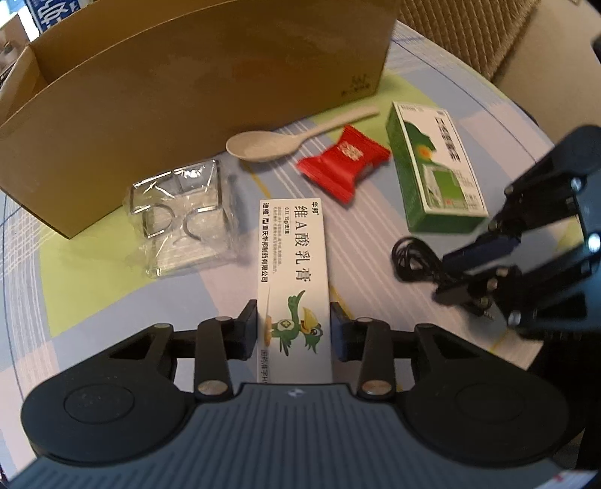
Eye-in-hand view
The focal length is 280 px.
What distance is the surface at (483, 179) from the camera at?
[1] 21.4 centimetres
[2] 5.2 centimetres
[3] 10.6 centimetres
[1] 21.4 centimetres
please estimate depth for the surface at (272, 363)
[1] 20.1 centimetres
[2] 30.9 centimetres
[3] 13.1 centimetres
[3] 13.1 centimetres
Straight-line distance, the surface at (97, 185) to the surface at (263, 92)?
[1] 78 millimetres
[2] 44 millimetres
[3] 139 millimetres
[3] 139 millimetres
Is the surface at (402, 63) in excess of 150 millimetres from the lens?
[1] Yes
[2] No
[1] Yes
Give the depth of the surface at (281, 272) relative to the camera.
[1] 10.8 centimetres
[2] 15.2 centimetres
[2] 15.2 centimetres
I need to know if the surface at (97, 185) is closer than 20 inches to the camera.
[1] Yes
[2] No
[1] Yes
